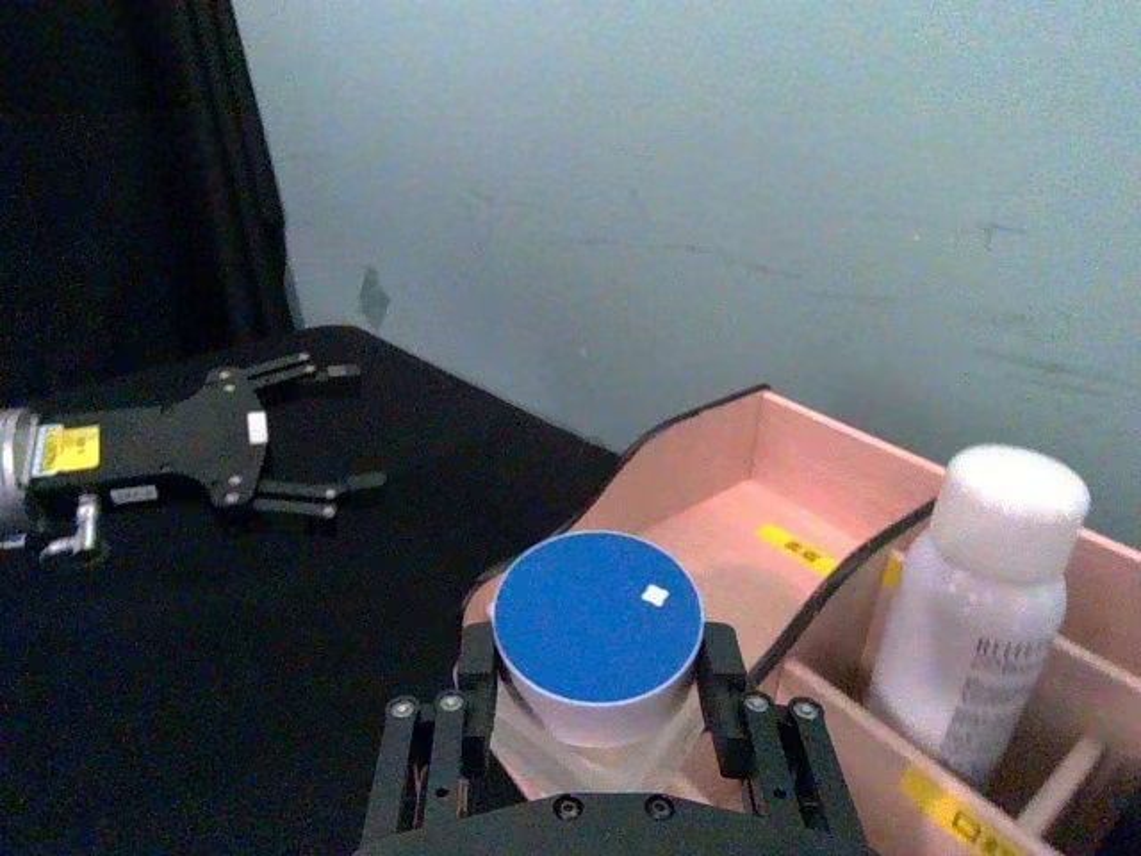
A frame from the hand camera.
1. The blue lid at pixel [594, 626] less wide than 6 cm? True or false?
True.
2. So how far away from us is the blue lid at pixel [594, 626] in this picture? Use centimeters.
Approximately 15.1 cm.
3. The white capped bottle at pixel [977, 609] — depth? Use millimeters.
It's 196 mm away.
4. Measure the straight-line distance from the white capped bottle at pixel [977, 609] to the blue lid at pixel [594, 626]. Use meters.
That's roughly 0.119 m.
